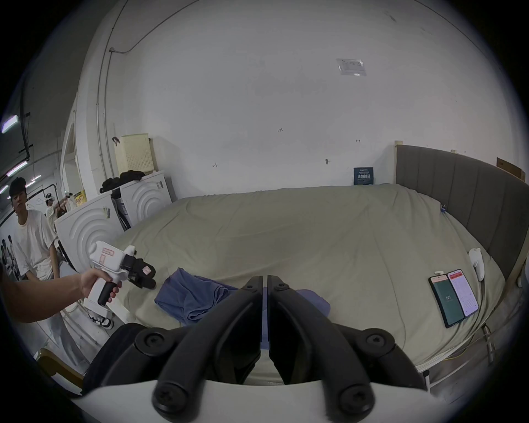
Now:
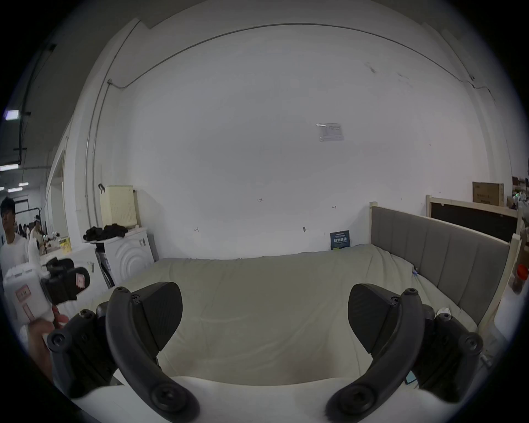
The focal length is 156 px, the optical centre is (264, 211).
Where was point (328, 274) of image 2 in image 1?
[352, 202]
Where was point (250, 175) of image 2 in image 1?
[268, 106]
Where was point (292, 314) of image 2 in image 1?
[315, 232]
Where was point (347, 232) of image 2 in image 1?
[371, 169]
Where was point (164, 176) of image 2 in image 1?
[179, 117]
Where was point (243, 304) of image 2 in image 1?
[261, 224]
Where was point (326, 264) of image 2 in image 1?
[350, 194]
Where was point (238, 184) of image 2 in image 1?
[256, 116]
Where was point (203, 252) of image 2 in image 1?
[221, 188]
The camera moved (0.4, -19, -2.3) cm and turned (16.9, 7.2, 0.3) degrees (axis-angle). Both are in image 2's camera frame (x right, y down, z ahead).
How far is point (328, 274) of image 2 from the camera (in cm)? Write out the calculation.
Match in image 1: (352, 202)
Lens distortion: too large to triangulate
Depth by eye ≈ 81.3 cm
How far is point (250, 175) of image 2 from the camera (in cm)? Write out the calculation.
Match in image 1: (268, 106)
Lens distortion: too large to triangulate
Depth by eye ≈ 127.6 cm
